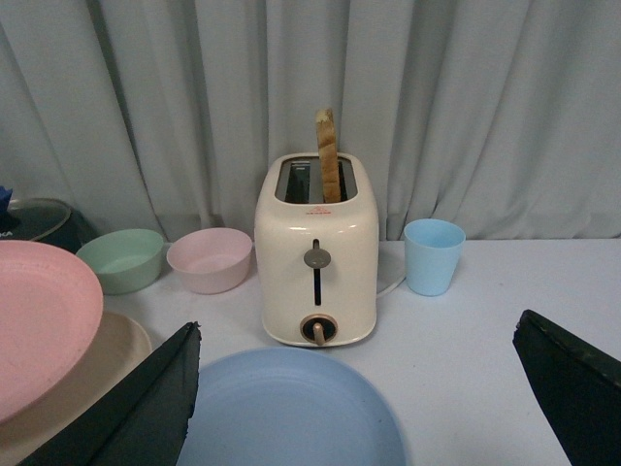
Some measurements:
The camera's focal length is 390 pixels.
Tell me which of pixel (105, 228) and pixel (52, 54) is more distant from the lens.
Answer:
Pixel (105, 228)
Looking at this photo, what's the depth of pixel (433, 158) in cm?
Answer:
52.5 centimeters
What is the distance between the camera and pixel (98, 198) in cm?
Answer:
56.5 centimeters
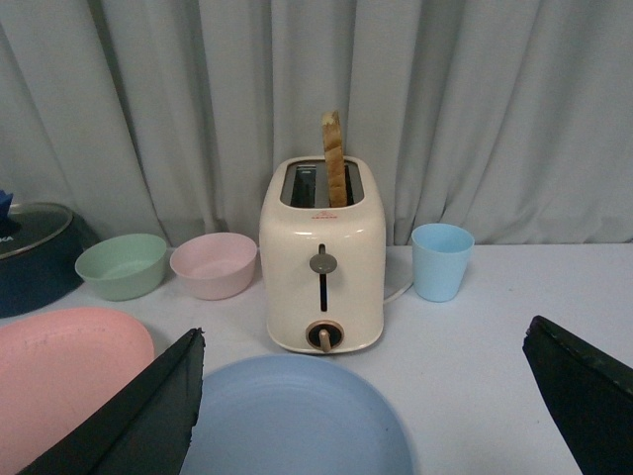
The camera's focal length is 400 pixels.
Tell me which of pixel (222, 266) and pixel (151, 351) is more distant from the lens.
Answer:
Pixel (222, 266)
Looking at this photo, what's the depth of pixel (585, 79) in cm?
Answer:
47.1 centimeters
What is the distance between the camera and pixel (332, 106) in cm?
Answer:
49.1 centimeters
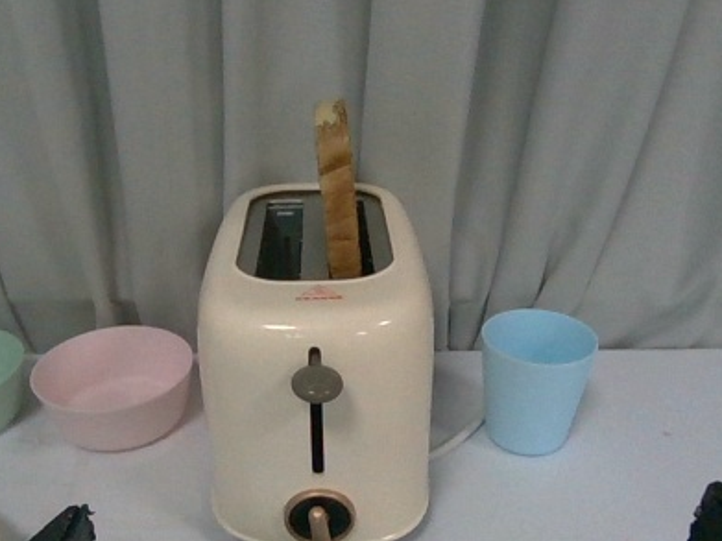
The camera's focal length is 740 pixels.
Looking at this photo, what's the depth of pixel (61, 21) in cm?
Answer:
46.5 centimeters
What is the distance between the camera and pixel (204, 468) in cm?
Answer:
48.5 centimeters
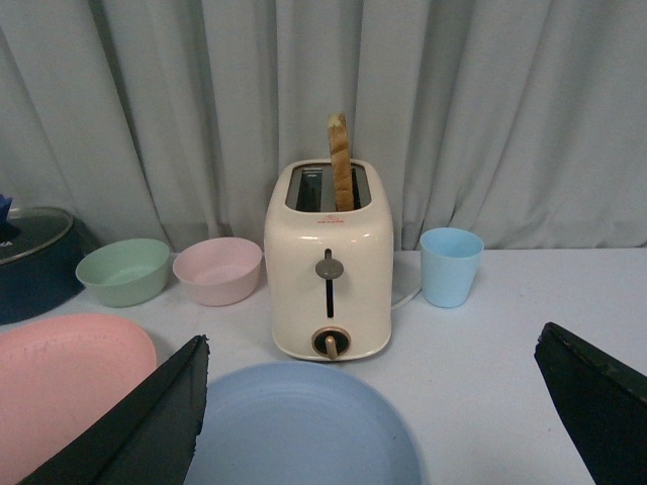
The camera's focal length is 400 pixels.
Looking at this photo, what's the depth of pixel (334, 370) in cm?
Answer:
38.3 centimeters
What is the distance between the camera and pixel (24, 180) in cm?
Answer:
55.6 centimeters
